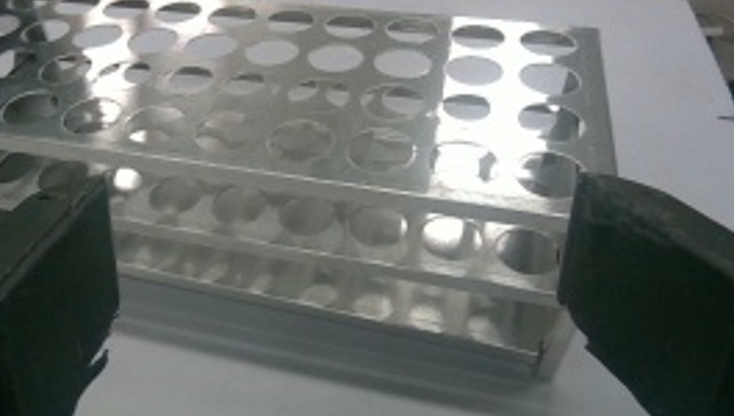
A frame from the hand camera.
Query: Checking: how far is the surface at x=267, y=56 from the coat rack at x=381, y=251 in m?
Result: There isn't a coat rack in this view.
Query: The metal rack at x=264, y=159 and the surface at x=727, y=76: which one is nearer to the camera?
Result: The metal rack at x=264, y=159
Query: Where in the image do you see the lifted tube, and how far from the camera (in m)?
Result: I can't see the lifted tube here.
